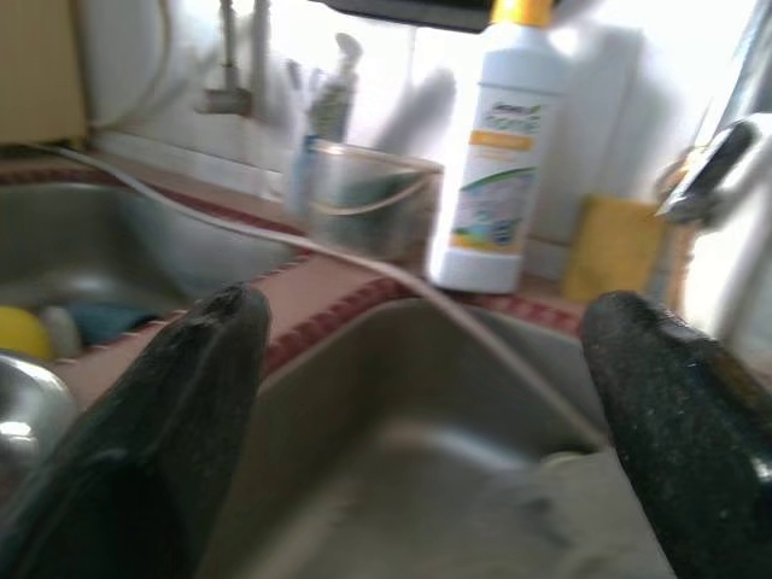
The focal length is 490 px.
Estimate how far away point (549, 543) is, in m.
0.309
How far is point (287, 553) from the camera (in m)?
0.332
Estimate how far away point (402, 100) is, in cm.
47.7
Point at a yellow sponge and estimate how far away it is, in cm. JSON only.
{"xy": [615, 250], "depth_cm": 39.0}
